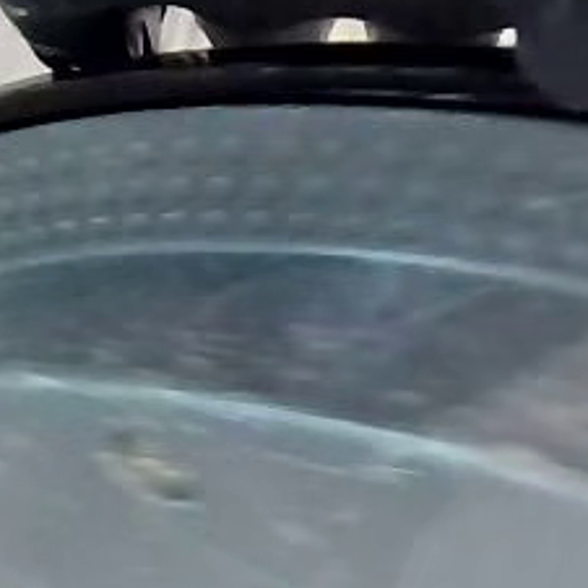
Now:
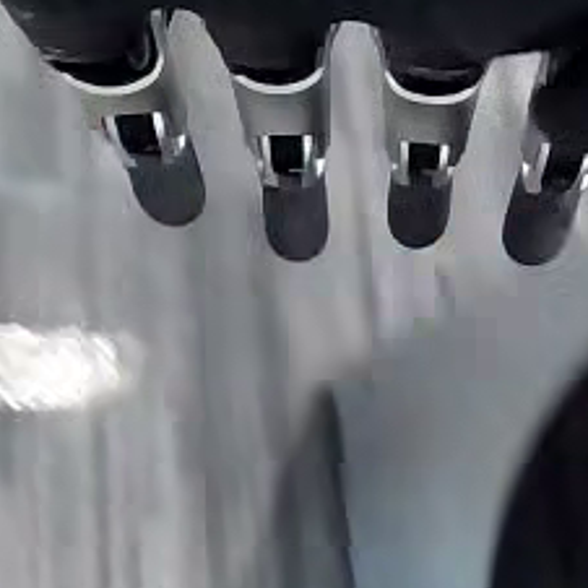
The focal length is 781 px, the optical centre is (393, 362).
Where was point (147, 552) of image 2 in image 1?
out of view
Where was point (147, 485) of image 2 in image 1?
out of view
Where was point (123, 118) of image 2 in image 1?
on the gripper
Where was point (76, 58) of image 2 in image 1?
on the gripper
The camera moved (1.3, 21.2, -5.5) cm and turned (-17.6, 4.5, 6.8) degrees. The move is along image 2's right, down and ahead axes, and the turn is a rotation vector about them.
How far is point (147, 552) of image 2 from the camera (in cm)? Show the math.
In image 1: out of view, so can't triangulate
Depth by eye ~ 58.3 cm
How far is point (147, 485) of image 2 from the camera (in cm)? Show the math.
In image 1: out of view, so can't triangulate
Depth by eye ~ 59.4 cm
